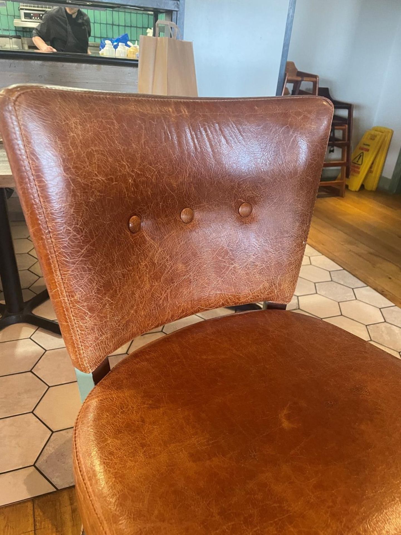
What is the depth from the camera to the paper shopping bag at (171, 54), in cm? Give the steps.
Opposite edges: (167, 21), (167, 96)
True size across the line of sight ≈ 23.6 cm
Size in pixels = 96 - 21 = 75 px
Focal length ≈ 380 px
Distance = focal length × true size / size in pixels = 380 × 23.6 / 75 = 119.6 cm
